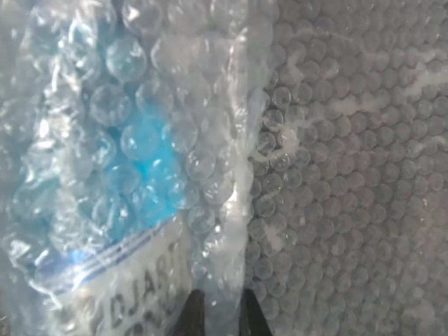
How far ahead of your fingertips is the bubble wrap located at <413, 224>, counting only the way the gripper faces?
Approximately 5.4 cm.
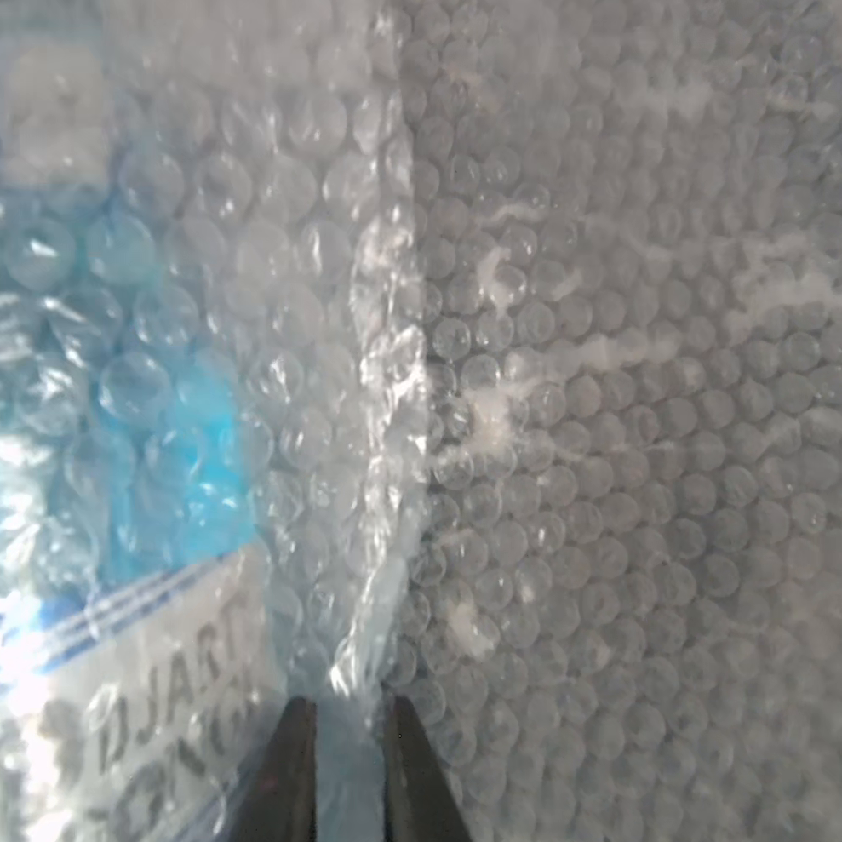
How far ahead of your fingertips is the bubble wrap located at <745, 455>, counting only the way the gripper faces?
Approximately 5.3 cm.
